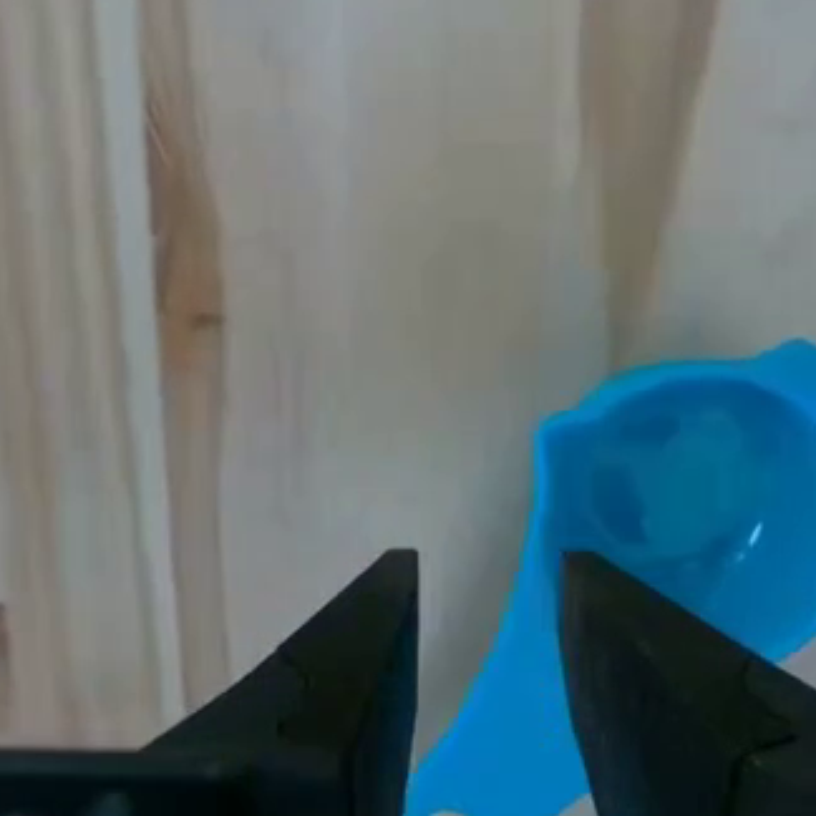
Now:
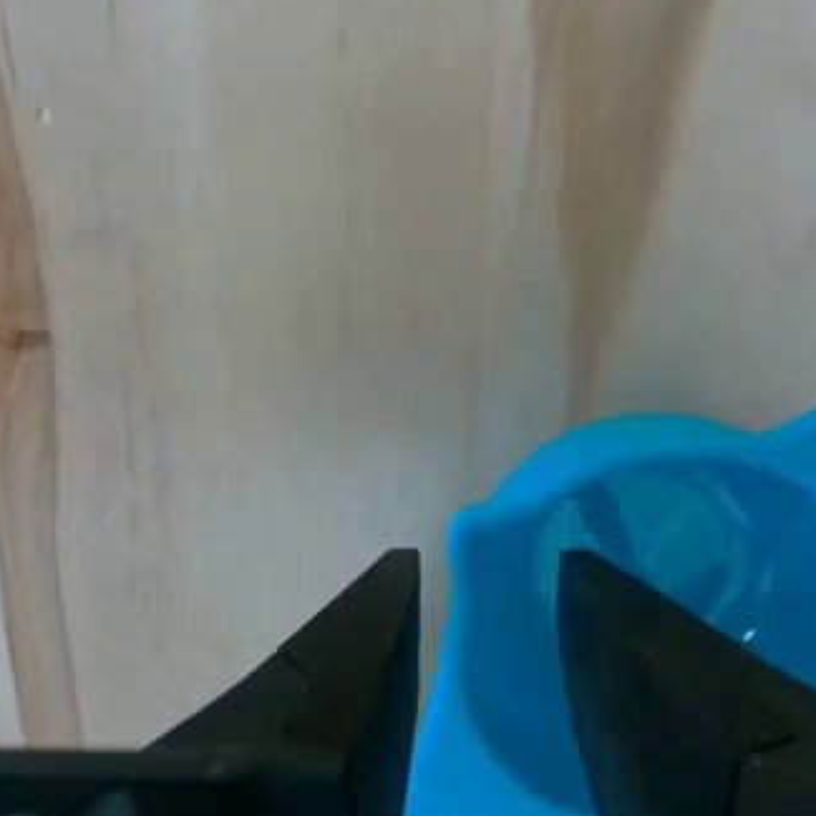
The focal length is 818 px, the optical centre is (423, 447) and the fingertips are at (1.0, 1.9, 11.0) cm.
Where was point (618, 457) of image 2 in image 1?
[651, 380]
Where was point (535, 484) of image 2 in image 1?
[596, 405]
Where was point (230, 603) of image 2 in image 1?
[350, 528]
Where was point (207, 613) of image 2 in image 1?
[332, 536]
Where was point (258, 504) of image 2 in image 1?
[374, 448]
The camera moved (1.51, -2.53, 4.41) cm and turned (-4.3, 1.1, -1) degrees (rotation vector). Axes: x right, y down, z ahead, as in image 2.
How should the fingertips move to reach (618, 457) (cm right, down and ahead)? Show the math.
Match in image 1: (651, 380)
Lens distortion: small
Without the rotation = (651, 380) rotated by (4.3, -1.1, 1) degrees = (638, 322)
Disparity in y = 322 - 457 = -135 px
Pixels from centre = 322 - 447 = -125 px
Depth = (focal length * move down - pixels from centre * move ahead) / disparity = (818 * (-2.53) - (-125) * 4.41) / (-135) = (-2069.54 - (-551.25)) / (-135) = -1518.29 / (-135) = 11.2 cm
Right of the camera = (x - centre x) * depth / focal length = (618 - 423) * 11.2 / 818 = 2.7 cm
Down from the camera = (y - centre y) * depth / focal length = (457 - 447) * 11.2 / 818 = 0.1 cm
From the fingertips = (right, down, depth) - fingertips = (2.7, 0.1, 11.2) - (1.0, 1.9, 11.0) = (1.7, -1.8, 0.2) cm
Would closing now pinch that exact spot? maybe
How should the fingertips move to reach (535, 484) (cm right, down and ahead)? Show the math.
Match in image 1: (596, 405)
Lens distortion: small
Without the rotation = (596, 405) rotated by (4.3, -1.1, 1) degrees = (582, 346)
Disparity in y = 346 - 484 = -138 px
Pixels from centre = 346 - 447 = -101 px
Depth = (focal length * move down - pixels from centre * move ahead) / disparity = (818 * (-2.53) - (-101) * 4.41) / (-138) = (-2069.54 - (-445.41)) / (-138) = -1624.13 / (-138) = 11.8 cm
Right of the camera = (x - centre x) * depth / focal length = (535 - 423) * 11.8 / 818 = 1.6 cm
Down from the camera = (y - centre y) * depth / focal length = (484 - 447) * 11.8 / 818 = 0.5 cm
From the fingertips = (right, down, depth) - fingertips = (1.6, 0.5, 11.8) - (1.0, 1.9, 11.0) = (0.6, -1.4, 0.8) cm
Would closing now pinch that exact spot? maybe
